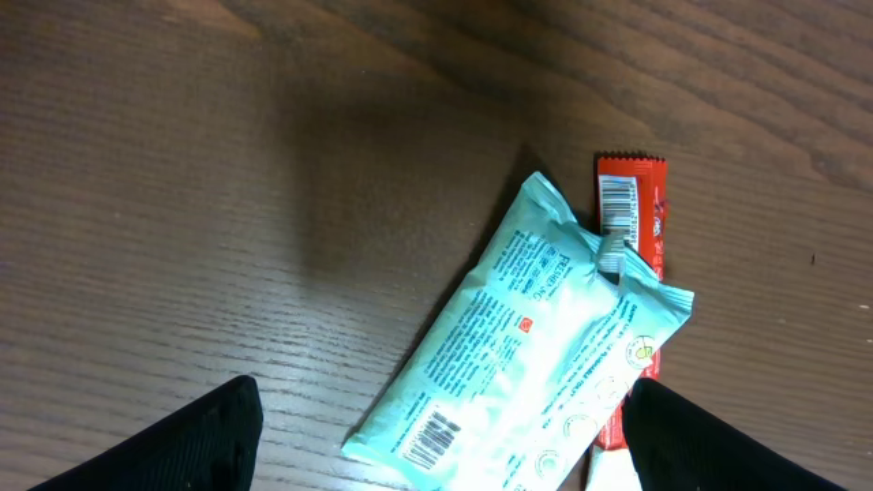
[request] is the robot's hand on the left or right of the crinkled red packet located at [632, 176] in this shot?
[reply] left
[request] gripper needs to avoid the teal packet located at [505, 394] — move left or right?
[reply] left
